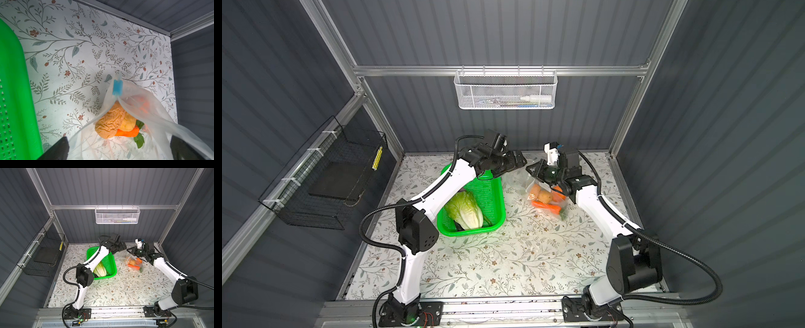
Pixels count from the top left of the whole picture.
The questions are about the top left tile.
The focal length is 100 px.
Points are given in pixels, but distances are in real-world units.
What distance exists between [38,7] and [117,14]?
0.237 meters

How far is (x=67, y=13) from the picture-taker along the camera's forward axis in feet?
0.980

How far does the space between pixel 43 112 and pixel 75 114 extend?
69 millimetres

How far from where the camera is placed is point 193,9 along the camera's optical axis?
390 mm

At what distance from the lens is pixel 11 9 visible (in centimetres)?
24.8

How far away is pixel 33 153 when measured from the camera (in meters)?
0.162

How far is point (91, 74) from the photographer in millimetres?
313

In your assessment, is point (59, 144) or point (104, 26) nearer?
point (59, 144)

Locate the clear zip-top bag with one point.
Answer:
[148,105]

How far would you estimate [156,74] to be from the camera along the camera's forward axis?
0.445m

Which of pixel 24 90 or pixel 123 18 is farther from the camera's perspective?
pixel 123 18

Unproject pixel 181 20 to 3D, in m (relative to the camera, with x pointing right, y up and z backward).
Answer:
(0.350, 0.263, -0.458)

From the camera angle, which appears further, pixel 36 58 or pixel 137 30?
pixel 137 30

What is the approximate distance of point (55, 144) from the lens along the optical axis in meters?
0.084

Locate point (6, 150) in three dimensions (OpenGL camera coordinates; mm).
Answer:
(-186, -124, -221)

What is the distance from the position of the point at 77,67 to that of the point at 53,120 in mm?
133

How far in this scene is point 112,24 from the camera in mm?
363

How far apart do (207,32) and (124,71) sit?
0.445 metres
